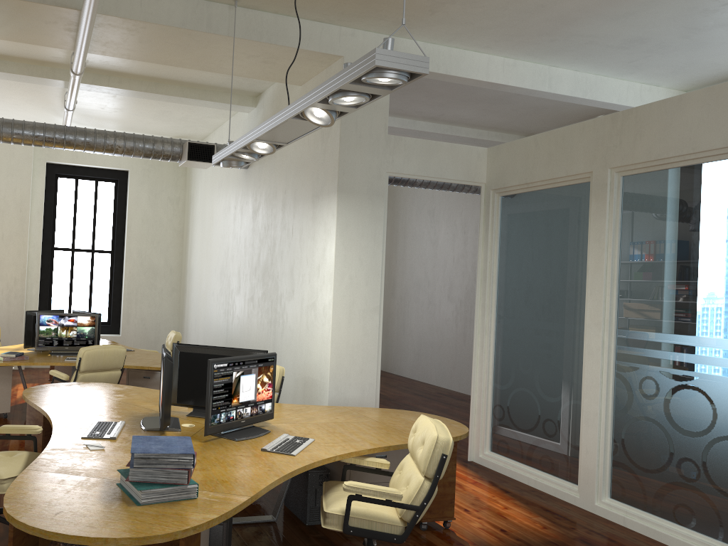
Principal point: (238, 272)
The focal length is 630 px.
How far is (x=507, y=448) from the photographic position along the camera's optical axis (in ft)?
21.2

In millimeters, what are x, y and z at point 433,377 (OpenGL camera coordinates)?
(3829, -2042, -12363)

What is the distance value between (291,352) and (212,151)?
3.06 m

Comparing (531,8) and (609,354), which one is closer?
(609,354)

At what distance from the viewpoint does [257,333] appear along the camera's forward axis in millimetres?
8348

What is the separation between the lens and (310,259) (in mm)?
6868

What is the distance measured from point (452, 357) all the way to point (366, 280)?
20.4 feet

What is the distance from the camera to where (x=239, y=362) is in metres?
4.42

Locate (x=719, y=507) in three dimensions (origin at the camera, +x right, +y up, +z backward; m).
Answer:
(3.41, -1.66, -4.47)

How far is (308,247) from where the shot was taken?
273 inches

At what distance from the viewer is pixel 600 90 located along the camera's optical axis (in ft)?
24.2

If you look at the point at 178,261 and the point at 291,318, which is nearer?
the point at 291,318

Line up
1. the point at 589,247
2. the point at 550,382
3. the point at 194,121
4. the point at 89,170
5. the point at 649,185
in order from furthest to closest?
the point at 89,170 > the point at 194,121 > the point at 550,382 > the point at 589,247 > the point at 649,185

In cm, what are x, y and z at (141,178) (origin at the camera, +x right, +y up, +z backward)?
(-193, 190, -1265)

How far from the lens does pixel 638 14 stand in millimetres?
5764

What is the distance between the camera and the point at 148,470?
3070 millimetres

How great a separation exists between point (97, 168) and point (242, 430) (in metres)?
9.14

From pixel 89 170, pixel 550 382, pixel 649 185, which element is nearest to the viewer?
pixel 649 185

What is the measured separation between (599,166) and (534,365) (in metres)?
1.97

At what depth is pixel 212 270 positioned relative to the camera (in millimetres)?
10663

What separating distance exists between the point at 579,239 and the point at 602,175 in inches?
24.1

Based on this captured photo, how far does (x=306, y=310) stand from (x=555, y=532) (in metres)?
3.10
